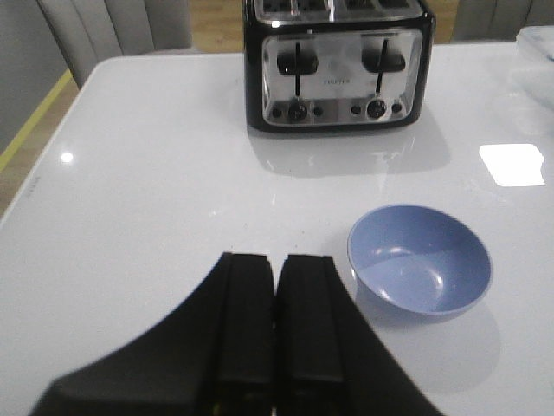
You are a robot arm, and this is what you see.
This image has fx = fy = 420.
> Need depth of pixel (x=180, y=249) from the camera. [cm]
About 49.8cm.
> Is there a blue bowl in view?
yes
> Distance of pixel (x=35, y=280) from the lens, in cm?
About 47.4cm from the camera.
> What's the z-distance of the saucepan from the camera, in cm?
I can't tell, because I don't see any saucepan.
